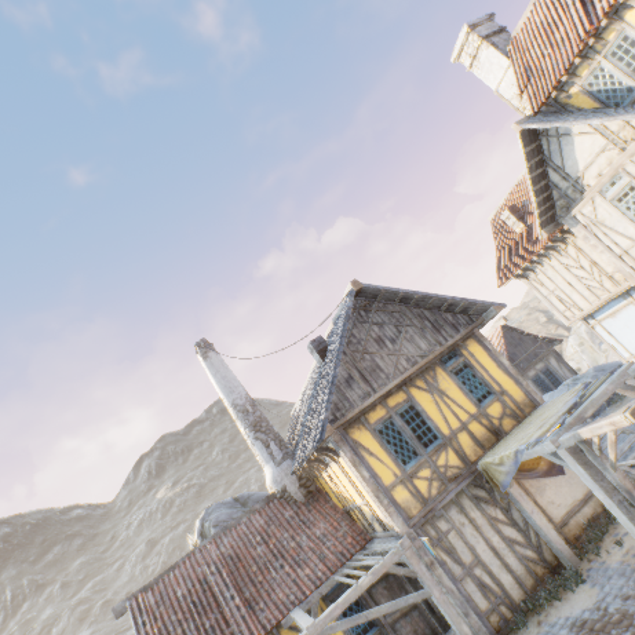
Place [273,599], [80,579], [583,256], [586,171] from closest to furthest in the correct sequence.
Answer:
[273,599], [586,171], [583,256], [80,579]

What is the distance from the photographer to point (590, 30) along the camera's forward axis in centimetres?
1208

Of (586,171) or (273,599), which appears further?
(586,171)

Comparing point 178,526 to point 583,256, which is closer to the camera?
point 583,256

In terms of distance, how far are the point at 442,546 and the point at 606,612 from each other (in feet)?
10.8

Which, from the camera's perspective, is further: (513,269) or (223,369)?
(513,269)

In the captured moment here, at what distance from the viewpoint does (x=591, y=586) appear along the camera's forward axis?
9.80 m

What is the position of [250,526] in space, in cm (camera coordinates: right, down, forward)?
(-228, 700, 1456)

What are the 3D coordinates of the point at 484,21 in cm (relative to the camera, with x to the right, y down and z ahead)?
(621, -1109, 1693)

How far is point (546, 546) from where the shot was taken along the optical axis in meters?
11.3

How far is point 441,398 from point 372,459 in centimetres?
274

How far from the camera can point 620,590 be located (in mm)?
9070

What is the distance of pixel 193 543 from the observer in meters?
21.9

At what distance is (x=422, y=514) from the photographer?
434 inches

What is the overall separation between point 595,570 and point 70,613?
246 ft

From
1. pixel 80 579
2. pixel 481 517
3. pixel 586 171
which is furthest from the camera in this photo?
pixel 80 579

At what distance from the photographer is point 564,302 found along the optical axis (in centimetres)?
1857

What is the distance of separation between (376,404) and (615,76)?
11100 mm

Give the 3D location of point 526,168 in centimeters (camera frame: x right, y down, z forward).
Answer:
(676, -482, 1470)

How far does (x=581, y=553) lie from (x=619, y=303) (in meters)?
10.0

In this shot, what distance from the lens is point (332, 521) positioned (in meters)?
13.9

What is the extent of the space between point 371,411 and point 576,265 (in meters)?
10.8

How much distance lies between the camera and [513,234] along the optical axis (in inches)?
782
